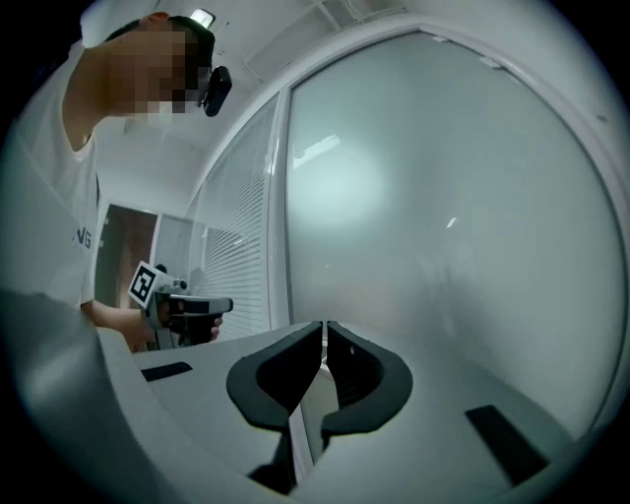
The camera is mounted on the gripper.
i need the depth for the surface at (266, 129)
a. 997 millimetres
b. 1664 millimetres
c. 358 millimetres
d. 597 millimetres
d. 597 millimetres
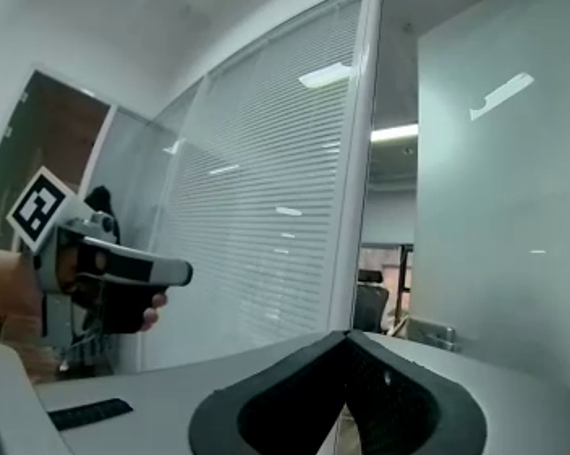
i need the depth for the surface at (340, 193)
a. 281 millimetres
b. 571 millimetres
b. 571 millimetres
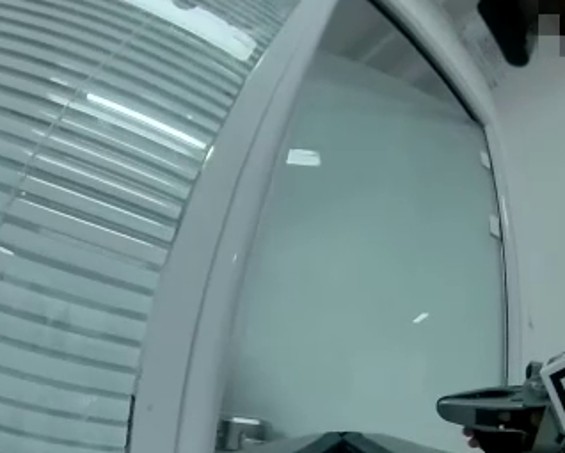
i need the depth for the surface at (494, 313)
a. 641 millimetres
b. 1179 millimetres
a. 641 millimetres
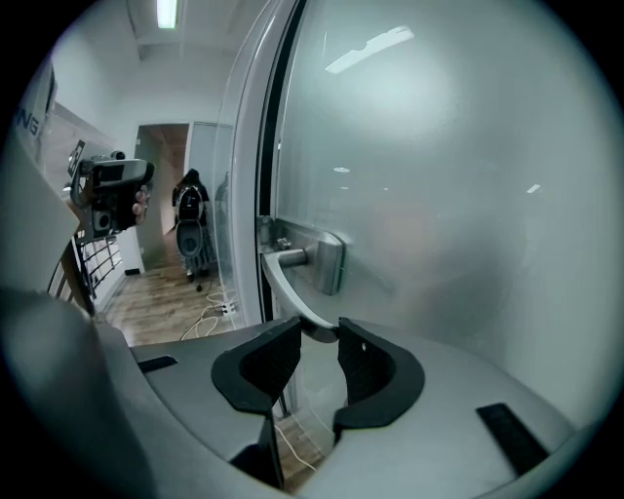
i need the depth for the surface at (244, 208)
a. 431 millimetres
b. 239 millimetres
b. 239 millimetres
